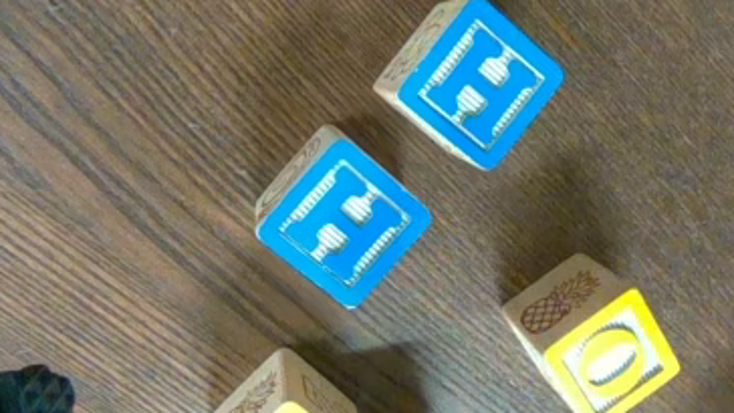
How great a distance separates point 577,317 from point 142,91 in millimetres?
126

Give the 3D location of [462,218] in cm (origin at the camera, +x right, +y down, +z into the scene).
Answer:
(2.8, 0.3, 18.7)

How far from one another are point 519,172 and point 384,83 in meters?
0.05

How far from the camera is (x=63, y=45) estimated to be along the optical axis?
0.526 feet

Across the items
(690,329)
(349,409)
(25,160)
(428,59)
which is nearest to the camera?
(428,59)

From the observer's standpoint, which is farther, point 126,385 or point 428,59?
point 126,385

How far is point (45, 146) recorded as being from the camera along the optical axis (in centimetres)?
16.5

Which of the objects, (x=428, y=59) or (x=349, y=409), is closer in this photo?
(x=428, y=59)

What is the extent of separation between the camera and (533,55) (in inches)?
5.83

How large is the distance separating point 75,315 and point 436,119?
108mm

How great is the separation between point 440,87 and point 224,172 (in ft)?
0.21

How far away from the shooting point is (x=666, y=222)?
0.651 feet

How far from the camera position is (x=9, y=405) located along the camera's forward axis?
81 millimetres

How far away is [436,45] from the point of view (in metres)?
0.14

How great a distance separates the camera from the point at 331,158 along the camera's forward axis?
5.76 inches

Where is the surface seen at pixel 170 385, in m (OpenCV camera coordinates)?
(-0.054, 0.049, 0.185)

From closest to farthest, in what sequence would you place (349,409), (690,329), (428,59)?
(428,59) → (349,409) → (690,329)

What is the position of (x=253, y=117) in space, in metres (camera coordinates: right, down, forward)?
(-0.030, -0.023, 0.171)

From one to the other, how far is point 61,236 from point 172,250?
0.03 m

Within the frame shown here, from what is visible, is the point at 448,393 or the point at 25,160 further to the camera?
the point at 448,393

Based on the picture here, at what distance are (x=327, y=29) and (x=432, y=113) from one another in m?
0.04

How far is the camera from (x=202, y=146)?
0.17 meters

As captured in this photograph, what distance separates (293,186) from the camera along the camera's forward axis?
14.8 cm
